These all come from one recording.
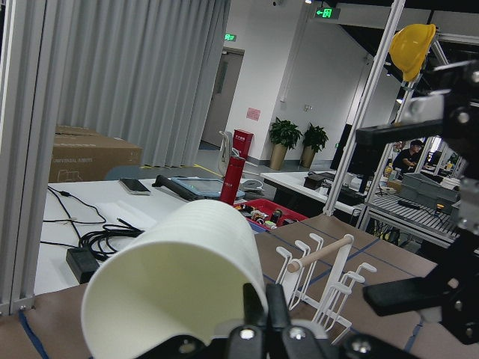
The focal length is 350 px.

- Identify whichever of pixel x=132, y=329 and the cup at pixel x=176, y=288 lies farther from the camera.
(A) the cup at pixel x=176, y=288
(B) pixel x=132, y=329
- (A)
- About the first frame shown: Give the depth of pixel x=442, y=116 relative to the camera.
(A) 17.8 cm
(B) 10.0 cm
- (A)
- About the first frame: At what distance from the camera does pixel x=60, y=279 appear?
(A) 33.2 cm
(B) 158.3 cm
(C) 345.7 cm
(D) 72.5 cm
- (D)
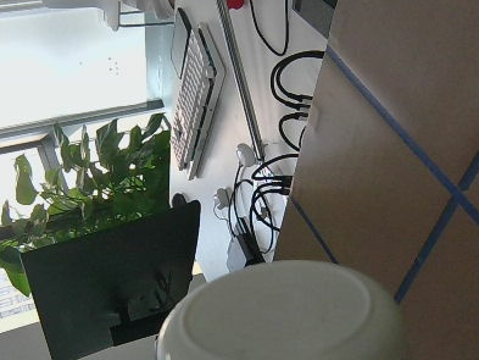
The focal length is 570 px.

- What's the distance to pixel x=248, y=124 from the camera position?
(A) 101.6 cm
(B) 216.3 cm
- (A)
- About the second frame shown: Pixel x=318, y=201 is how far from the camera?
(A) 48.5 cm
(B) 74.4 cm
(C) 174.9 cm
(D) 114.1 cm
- (B)
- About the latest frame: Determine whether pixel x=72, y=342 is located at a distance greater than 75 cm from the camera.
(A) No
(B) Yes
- (B)
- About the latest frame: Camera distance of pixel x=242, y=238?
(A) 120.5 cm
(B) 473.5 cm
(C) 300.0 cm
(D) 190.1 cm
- (A)
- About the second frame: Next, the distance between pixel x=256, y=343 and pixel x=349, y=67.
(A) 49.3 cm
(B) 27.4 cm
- (A)
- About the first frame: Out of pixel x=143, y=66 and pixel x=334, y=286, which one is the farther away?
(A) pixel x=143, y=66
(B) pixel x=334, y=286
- (A)
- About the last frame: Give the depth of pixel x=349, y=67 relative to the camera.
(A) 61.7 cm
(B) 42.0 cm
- (A)
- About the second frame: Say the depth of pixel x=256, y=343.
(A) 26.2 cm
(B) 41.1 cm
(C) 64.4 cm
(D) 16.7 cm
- (D)
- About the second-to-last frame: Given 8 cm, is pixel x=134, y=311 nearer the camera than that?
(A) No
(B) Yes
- (A)
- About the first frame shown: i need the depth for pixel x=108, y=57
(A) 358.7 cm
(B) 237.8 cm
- (A)
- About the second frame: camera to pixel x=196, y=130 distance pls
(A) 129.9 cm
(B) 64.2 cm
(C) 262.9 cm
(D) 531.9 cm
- (A)
